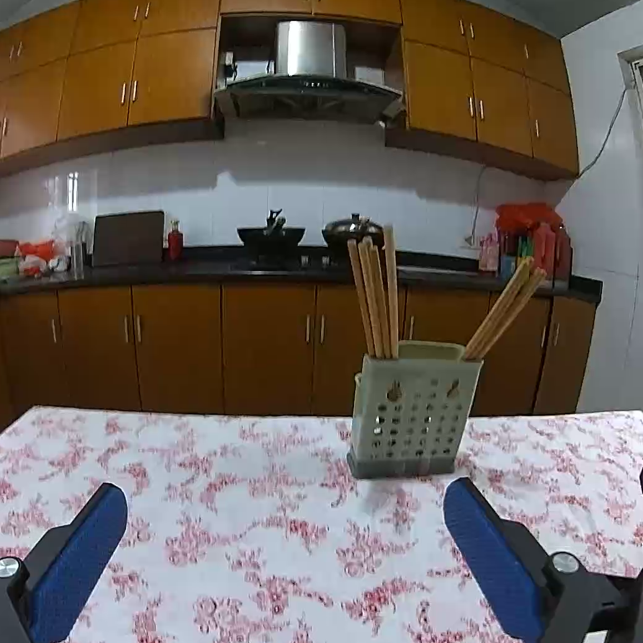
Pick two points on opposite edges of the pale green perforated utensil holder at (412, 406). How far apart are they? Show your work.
Real size ≈ 15.6 cm
Edge pixels: (407, 476), (421, 341)
Size in pixels = √((421 − 407)² + (476 − 341)²) = 136 px
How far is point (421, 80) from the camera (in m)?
1.355
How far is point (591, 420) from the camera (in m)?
0.546
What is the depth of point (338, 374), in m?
1.620
